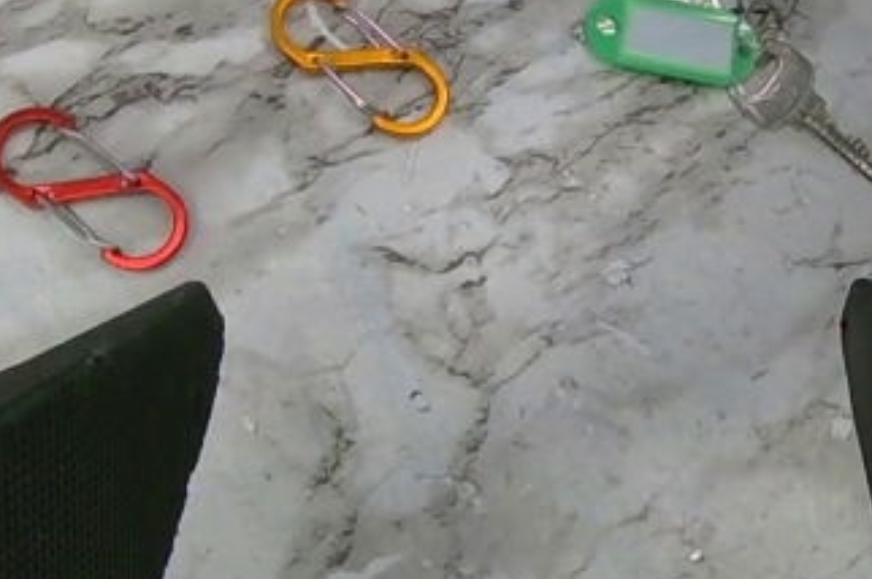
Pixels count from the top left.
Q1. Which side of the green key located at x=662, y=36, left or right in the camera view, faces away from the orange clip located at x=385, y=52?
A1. right

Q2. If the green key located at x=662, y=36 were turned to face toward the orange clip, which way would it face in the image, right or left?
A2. left

